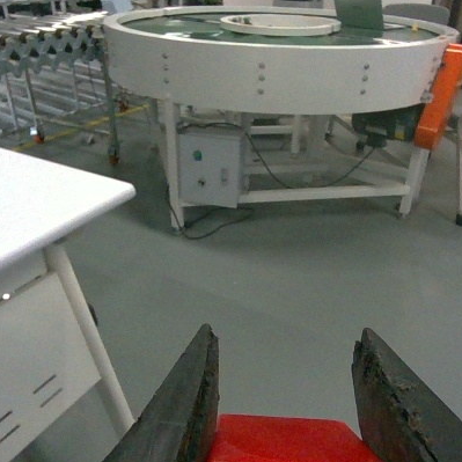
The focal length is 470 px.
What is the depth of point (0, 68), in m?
2.04
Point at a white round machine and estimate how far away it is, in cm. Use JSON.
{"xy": [178, 55], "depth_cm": 169.0}
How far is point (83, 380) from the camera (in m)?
0.92
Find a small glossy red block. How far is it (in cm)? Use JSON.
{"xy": [265, 460], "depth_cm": 7.7}
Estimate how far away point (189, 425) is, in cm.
6.9
